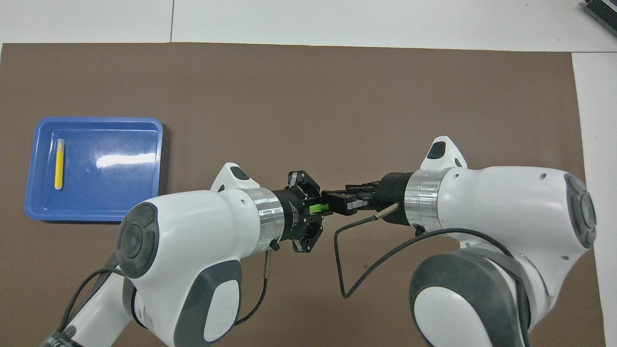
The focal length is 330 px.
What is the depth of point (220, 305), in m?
0.352
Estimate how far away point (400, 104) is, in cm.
92.2
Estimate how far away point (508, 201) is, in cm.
32.8
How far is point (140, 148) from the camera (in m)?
0.887
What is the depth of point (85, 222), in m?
0.845
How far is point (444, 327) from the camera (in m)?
0.294
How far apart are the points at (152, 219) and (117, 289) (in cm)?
14.4
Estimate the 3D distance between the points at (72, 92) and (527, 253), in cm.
108.1
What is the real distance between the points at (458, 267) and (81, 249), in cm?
90.6
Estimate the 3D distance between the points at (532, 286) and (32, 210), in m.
1.053
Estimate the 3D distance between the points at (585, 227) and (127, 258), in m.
0.426
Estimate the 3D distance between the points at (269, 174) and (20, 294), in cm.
68.7
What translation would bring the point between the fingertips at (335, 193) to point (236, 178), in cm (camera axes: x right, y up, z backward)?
-14.5, 2.8, 15.1
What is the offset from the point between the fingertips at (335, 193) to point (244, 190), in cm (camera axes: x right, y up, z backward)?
-13.0, 1.4, 17.9
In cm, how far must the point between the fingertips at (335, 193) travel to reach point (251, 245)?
23.8
